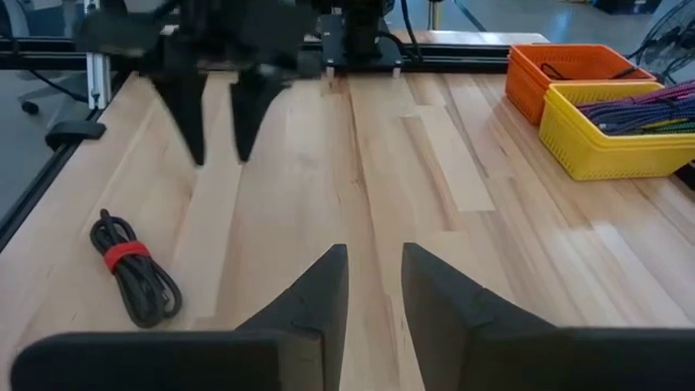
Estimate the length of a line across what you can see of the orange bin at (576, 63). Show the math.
Physical span ≈ 16.1 cm
Opposite edges: (506, 93), (614, 51)
Span in pixels = √((614 − 506)² + (93 − 51)²) = 116 px
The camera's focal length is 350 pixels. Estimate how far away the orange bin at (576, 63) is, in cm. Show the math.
Distance from the camera = focal length × physical span ÷ span in pixels = 350 × 16.1 ÷ 116 = 48.6 cm
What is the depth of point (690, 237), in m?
0.360
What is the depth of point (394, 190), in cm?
38.5
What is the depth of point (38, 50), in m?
0.539
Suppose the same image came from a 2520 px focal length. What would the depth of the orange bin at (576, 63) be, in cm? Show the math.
Distance from the camera = focal length × physical span ÷ span in pixels = 2520 × 16.1 ÷ 116 = 349.8 cm
